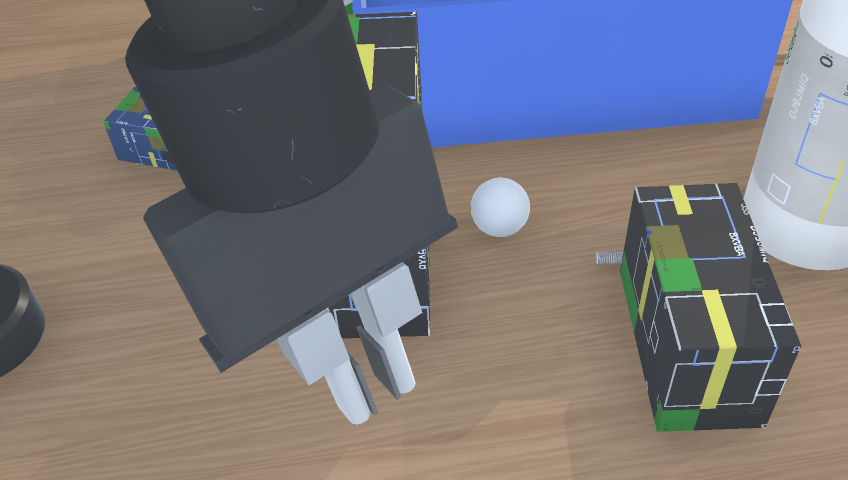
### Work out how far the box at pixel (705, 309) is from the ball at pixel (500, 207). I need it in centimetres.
about 16.3 cm

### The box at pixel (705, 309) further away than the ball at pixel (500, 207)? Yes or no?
no

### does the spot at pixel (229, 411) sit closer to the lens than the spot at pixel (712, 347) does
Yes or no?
no

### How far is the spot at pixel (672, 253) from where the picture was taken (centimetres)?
about 47.3 cm

